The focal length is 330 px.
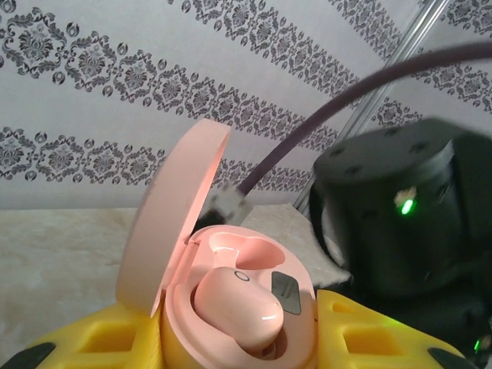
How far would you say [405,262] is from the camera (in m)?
0.137

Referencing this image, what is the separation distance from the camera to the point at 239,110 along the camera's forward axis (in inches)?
23.61

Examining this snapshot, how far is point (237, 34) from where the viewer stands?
501 mm

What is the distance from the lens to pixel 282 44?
57.4cm

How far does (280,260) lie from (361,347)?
39 mm

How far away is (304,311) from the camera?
0.269ft

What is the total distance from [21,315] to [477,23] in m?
0.982

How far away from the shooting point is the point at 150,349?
0.062 metres

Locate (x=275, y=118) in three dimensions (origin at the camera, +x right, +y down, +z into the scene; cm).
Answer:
(6.1, -13.6, 68.7)

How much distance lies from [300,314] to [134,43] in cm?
41.4

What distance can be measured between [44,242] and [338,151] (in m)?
0.374

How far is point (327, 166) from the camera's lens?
154mm

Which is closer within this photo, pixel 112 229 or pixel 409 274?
pixel 409 274

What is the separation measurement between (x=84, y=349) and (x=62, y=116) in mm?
404

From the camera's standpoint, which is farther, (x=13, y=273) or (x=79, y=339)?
(x=13, y=273)

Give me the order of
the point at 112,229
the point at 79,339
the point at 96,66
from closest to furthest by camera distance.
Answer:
the point at 79,339
the point at 96,66
the point at 112,229

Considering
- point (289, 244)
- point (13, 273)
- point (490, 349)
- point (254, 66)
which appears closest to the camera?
point (490, 349)

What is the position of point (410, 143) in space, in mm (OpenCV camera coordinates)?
(69, -17, 140)

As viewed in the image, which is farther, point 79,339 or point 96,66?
point 96,66

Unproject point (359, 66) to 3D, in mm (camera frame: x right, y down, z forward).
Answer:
(262, -273, 772)

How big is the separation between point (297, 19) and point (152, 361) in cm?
60.2

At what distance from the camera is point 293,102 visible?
0.695 metres

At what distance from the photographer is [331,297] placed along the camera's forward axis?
8.5 cm
